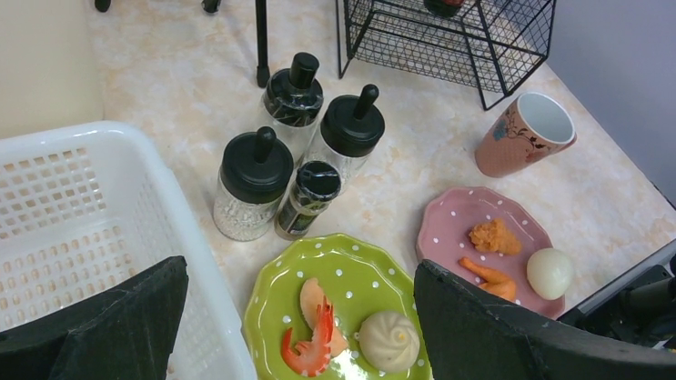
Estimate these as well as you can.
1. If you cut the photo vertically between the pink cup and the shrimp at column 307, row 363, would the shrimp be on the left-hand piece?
Yes
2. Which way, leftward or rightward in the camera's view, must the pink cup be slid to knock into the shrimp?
Leftward
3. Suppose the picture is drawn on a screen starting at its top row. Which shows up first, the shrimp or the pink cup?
The pink cup
